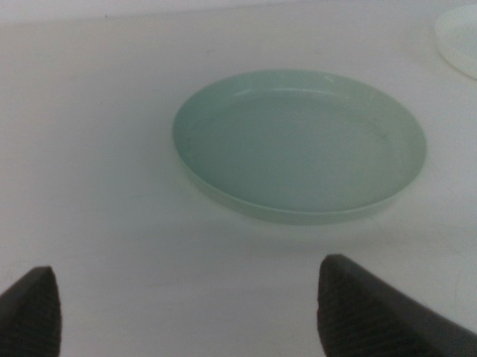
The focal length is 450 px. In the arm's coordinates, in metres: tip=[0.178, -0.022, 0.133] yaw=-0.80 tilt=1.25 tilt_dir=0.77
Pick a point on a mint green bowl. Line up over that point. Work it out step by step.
Mint green bowl: at (299, 144)
Spot straight below the gripper: below the picture
Offset right in the picture ≈ 0.095 m
Offset up in the picture ≈ 0.223 m
Picture right, in the arm's axes = (cos(yaw), sin(yaw)) = (cos(-0.80), sin(-0.80)) = (0.697, -0.717)
Picture up, in the arm's axes = (-sin(yaw), cos(yaw)) = (0.717, 0.697)
Move = offset right * picture right + offset up * picture up = 0.095 * (0.697, -0.717) + 0.223 * (0.717, 0.697) = (0.226, 0.087) m
New position = tip + move = (0.178, -0.022) + (0.226, 0.087) = (0.404, 0.065) m
Distance to move = sqrt(0.226^2 + 0.087^2) = 0.242 m
Already lined up (within 0.02 m)? 0.242 >= 0.02, so no
